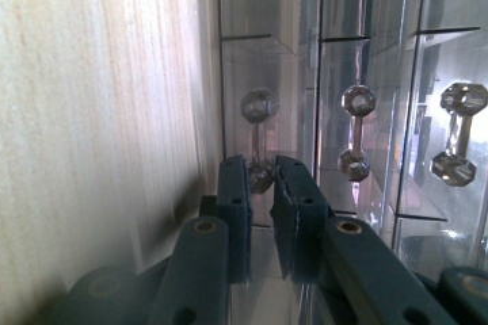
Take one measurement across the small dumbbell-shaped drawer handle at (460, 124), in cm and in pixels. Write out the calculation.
Actual span ≈ 3.2 cm
Opposite edges: (452, 186), (467, 83)
Apparent span = sqrt((467 - 452)^2 + (186 - 83)^2) = 104 px
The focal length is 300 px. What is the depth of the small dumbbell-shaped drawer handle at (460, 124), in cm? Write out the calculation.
Depth = focal length * actual span / apparent span = 300 * 3.2 / 104 = 9.2 cm
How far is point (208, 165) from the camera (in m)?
0.098
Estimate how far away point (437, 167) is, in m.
0.097
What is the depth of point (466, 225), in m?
0.098
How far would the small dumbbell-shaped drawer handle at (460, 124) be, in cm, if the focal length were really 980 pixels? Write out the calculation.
Depth = focal length * actual span / apparent span = 980 * 3.2 / 104 = 30.2 cm
